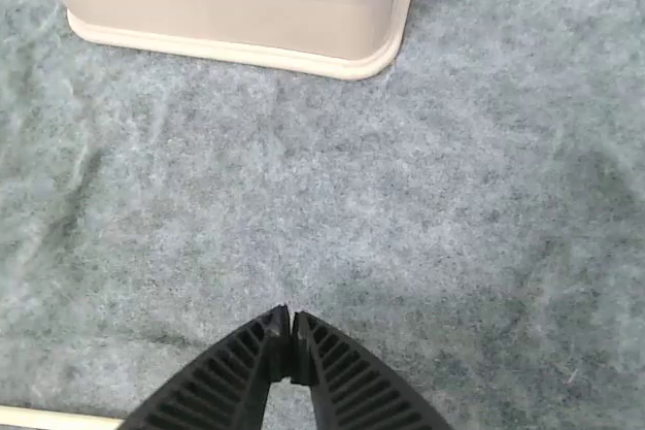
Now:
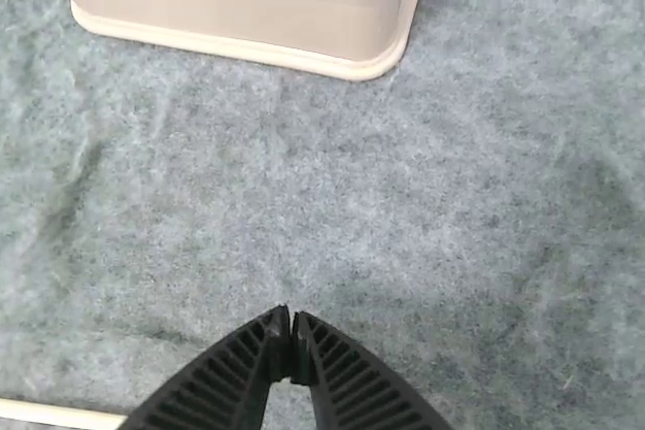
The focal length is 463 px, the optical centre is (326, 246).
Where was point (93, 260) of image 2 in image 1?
[95, 267]
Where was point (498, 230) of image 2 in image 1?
[498, 225]
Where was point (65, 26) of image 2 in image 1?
[62, 36]
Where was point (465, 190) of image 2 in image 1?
[464, 185]
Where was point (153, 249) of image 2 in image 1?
[154, 254]
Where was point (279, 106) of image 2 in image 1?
[276, 108]
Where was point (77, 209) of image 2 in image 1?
[78, 217]
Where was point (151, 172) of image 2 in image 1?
[151, 178]
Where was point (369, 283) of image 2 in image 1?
[370, 281]
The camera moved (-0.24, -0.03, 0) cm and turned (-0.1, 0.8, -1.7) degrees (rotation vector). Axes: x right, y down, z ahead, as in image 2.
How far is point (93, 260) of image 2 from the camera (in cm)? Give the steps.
Match in image 1: (95, 267)
Lens distortion: small
Corrected for the turn = (95, 267) rotated by (0.1, -0.8, 1.7) degrees = (86, 259)
Disparity in x = 86 − 93 = -7 px, too small to triangulate
Depth by eye ≈ 16.9 cm
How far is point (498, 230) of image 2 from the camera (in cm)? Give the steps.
Match in image 1: (498, 225)
Lens distortion: small
Corrected for the turn = (498, 225) rotated by (0.1, -0.8, 1.7) degrees = (491, 229)
Disparity in x = 491 − 498 = -7 px, too small to triangulate
Depth by eye ≈ 16.1 cm
